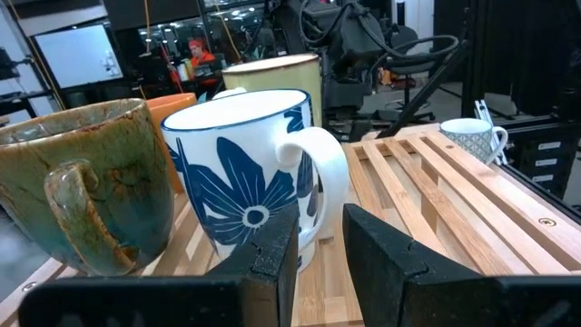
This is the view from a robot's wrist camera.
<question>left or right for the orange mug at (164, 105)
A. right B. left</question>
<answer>B</answer>
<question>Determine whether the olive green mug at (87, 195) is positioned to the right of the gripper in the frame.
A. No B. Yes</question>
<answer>A</answer>
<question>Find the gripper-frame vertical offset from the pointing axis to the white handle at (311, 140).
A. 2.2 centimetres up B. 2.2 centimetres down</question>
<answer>A</answer>
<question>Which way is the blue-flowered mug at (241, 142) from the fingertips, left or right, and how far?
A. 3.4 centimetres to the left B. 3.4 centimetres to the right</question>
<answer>A</answer>
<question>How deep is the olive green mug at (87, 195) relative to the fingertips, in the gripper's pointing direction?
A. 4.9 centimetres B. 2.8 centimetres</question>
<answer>B</answer>
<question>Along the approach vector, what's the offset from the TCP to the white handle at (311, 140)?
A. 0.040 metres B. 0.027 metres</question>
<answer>B</answer>
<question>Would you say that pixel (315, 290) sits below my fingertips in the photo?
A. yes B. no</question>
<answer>A</answer>
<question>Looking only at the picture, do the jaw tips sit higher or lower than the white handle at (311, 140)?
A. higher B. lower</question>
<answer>B</answer>
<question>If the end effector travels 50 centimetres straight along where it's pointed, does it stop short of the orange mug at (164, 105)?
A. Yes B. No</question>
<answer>B</answer>
